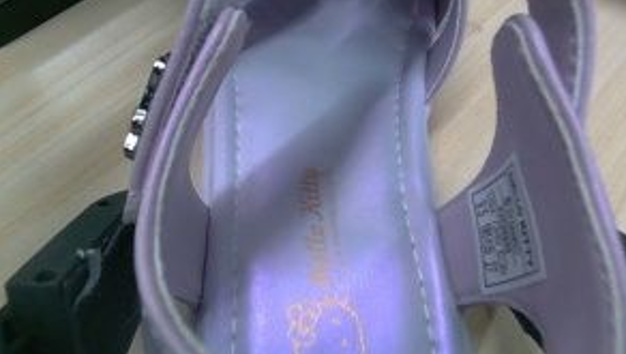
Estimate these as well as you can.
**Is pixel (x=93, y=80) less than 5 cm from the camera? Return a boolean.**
False

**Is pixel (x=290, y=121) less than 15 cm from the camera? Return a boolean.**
True

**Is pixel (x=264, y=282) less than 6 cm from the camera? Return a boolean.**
False

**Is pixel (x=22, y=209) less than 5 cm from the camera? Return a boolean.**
False

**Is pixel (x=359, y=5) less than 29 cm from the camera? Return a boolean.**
True

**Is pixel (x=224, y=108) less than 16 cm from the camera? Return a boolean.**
True

